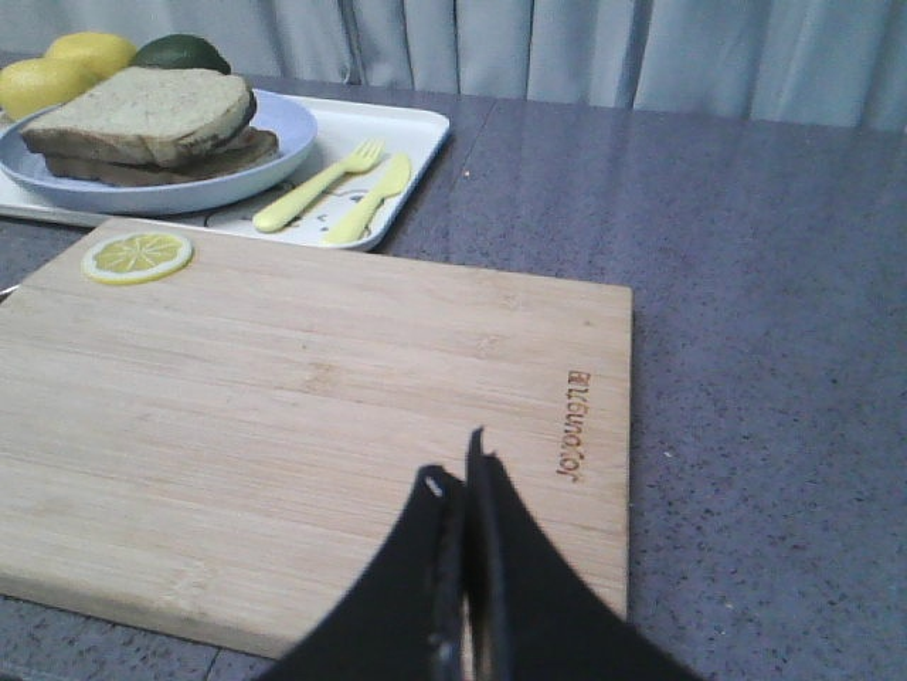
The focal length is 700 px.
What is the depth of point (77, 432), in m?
0.294
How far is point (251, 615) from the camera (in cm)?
22.8
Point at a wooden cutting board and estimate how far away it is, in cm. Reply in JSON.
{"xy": [218, 426], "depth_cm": 29.8}
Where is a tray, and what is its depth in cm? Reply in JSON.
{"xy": [411, 131], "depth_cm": 63.1}
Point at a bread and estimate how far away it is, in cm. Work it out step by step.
Position in the image: (146, 117)
Opposite edges: (48, 112), (249, 121)
Apparent size = sqrt((249 - 48)**2 + (121 - 112)**2) = 201 px
True size ~ 14.7 cm
Depth = focal length * true size / apparent size = 700 * 14.7 / 201 = 51.2 cm
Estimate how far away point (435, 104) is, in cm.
71.5
